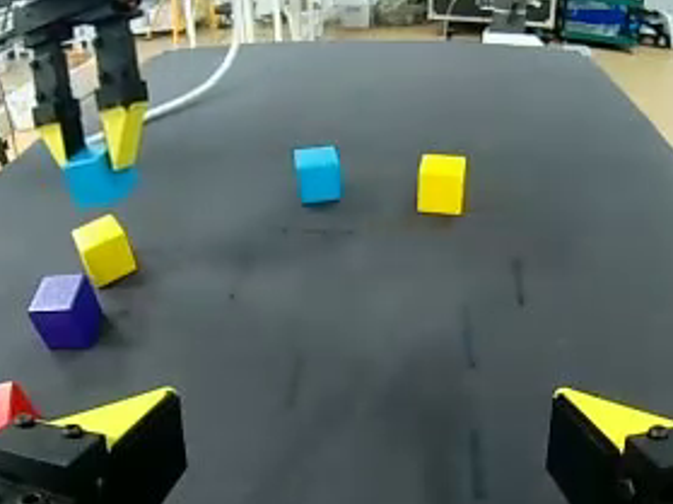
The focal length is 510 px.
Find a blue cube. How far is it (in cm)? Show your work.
Position in the image: (314, 174)
Edge pixels: (315, 148), (322, 206)
Size in the image = √((322 − 315)² + (206 − 148)²) = 58 px
Actual size ≈ 4.1 cm
Distance = focal length × actual size ÷ size in the image = 510 × 4.1 ÷ 58 = 36.1 cm
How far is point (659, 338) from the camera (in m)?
0.242
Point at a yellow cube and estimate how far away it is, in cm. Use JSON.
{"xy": [445, 184], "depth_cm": 34.0}
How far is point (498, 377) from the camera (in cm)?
22.9
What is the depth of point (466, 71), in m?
0.610
